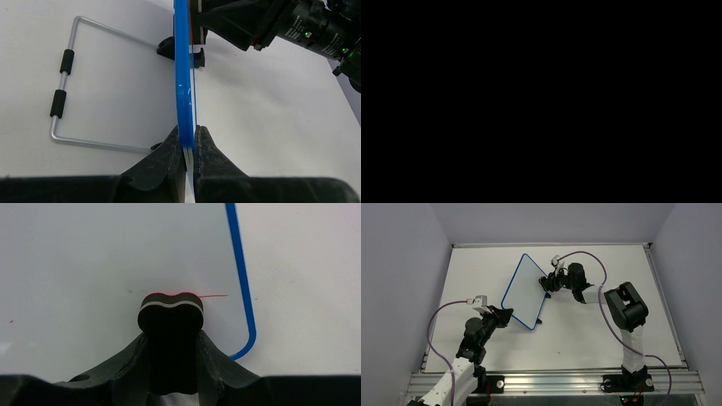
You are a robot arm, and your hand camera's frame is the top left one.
Query: How far ahead of the fingertips is the eraser @ column 196, row 1, measured along the gripper's pointing direction in cm?
Result: 21.4 cm.
Query: aim check on the eraser @ column 196, row 1, tolerance 2.9 cm
Result: No.
